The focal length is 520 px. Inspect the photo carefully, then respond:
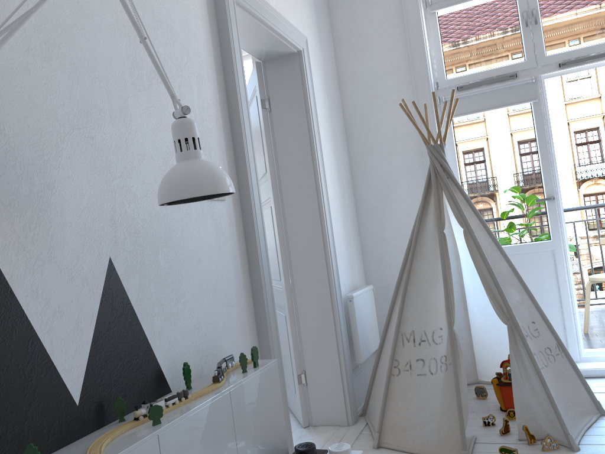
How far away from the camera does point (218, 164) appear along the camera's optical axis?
1.97 metres

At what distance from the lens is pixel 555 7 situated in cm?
326

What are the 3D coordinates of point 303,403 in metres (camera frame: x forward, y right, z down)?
(2.91, 0.00, 0.95)

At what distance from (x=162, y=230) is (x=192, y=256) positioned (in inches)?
6.7

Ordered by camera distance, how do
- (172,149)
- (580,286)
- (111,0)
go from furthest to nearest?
1. (580,286)
2. (172,149)
3. (111,0)

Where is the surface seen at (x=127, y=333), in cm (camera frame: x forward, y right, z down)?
(140, -47, 27)

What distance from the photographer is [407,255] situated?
2860 mm

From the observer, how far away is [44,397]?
3.73ft

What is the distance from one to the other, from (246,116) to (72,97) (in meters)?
0.88

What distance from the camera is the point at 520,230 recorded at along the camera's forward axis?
11.0 ft

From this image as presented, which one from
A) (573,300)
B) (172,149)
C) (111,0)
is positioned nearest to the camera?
(111,0)

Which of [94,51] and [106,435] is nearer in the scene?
[106,435]

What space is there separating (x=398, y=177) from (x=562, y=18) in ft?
4.55

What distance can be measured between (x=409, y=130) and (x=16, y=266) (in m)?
2.80

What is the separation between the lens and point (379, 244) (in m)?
3.57

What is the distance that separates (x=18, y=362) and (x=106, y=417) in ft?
0.97

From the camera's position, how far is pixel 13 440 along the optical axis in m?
1.06

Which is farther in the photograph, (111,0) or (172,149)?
(172,149)

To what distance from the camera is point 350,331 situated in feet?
10.3

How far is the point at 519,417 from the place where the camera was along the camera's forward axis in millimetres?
2421

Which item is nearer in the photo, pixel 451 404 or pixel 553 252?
pixel 451 404

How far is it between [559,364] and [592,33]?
79.6 inches

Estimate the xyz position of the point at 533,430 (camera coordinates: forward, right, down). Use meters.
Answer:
(2.39, 1.06, 0.91)
